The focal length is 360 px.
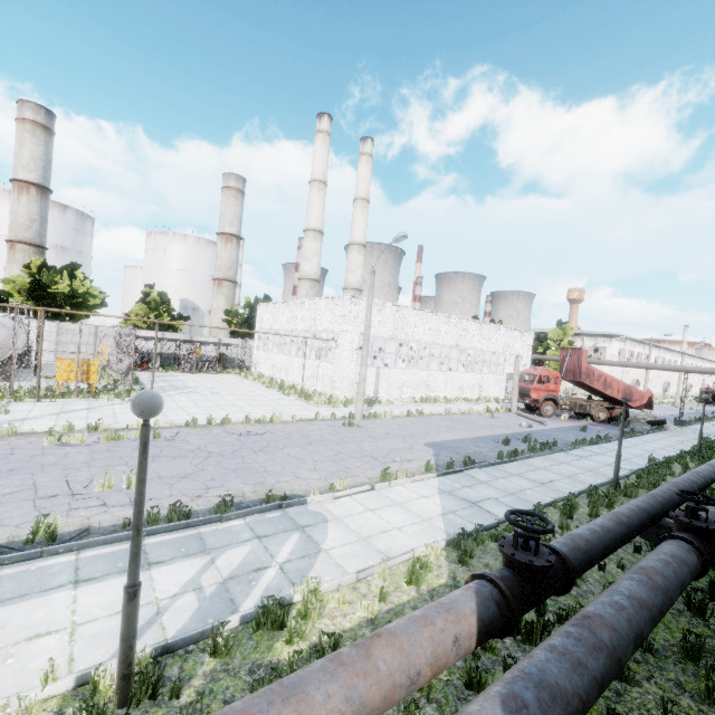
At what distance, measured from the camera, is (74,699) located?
393cm

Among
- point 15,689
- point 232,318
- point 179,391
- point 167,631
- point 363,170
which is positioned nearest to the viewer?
point 15,689

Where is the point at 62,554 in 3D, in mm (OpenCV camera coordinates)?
(-5227, 3488, 6324)

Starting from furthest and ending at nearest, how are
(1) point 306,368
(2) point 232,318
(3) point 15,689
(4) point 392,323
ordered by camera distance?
(2) point 232,318 → (1) point 306,368 → (4) point 392,323 → (3) point 15,689

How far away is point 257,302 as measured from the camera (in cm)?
4678

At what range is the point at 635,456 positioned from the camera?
18.4m

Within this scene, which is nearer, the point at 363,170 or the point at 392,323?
the point at 392,323

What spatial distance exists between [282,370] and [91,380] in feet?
54.5

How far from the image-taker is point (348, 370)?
2659 centimetres

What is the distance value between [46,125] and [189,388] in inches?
2945

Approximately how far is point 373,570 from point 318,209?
45.1m

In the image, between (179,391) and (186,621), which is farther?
(179,391)

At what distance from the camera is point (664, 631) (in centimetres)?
589

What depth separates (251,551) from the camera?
6.98 meters

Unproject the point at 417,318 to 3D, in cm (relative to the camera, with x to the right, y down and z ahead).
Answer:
(508, -328, 3041)

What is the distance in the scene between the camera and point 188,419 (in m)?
16.8

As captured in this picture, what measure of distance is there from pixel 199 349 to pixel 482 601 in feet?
119

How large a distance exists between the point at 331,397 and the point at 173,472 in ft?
51.6

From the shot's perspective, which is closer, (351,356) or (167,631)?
(167,631)

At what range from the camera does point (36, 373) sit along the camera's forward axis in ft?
59.0

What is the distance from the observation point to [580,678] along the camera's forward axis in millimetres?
3432

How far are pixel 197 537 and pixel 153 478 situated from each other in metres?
3.55

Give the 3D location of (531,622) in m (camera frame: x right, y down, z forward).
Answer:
(2.60, 3.98, 5.36)
